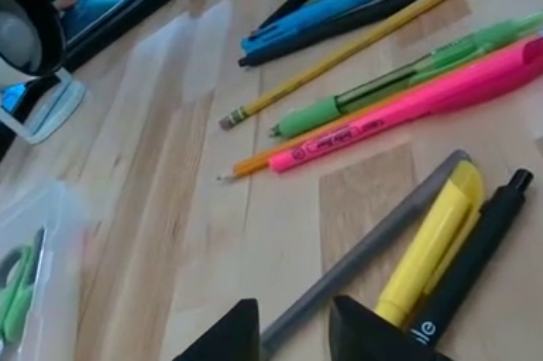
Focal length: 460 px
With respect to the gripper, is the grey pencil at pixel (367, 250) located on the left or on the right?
right
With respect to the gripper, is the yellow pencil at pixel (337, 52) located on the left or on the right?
right
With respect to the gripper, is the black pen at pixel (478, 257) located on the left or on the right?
right
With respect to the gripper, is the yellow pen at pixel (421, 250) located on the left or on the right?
right
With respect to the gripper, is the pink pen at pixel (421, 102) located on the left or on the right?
right
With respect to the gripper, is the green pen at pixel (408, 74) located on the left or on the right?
right
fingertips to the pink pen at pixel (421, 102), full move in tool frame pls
right 63 mm, then up 44 mm, then forward 116 mm
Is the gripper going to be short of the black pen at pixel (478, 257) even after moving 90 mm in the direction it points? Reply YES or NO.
NO
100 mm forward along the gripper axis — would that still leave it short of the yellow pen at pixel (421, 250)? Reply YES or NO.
NO
